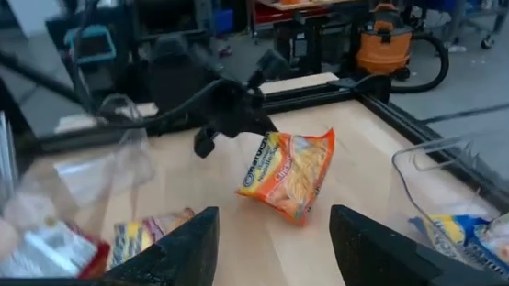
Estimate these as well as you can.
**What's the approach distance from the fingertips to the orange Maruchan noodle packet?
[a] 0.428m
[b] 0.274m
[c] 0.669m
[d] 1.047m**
[b] 0.274m

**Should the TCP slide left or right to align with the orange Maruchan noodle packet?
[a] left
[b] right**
[b] right

